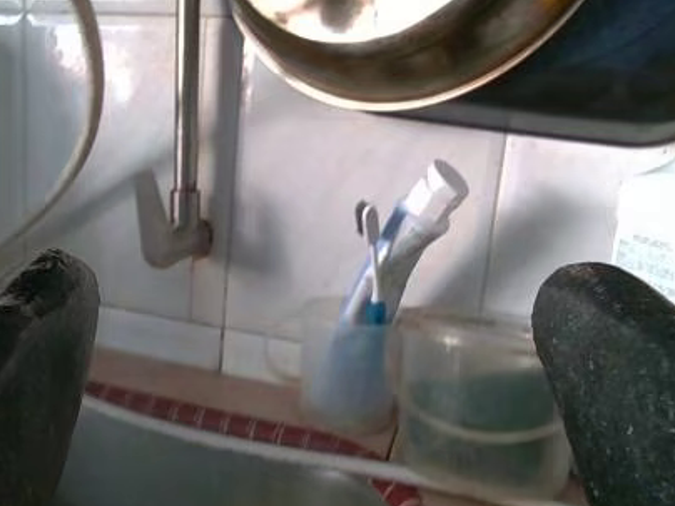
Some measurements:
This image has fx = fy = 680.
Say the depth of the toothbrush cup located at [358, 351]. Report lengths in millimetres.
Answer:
436mm
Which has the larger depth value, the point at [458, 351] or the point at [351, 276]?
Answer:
the point at [351, 276]
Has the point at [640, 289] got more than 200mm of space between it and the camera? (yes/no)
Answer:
no
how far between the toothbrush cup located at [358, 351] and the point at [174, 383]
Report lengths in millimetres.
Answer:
156mm
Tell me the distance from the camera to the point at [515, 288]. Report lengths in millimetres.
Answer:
470mm
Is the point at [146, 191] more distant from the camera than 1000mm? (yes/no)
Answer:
no
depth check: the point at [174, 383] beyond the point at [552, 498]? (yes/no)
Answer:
yes
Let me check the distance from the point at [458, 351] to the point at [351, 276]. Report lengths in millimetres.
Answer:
135mm
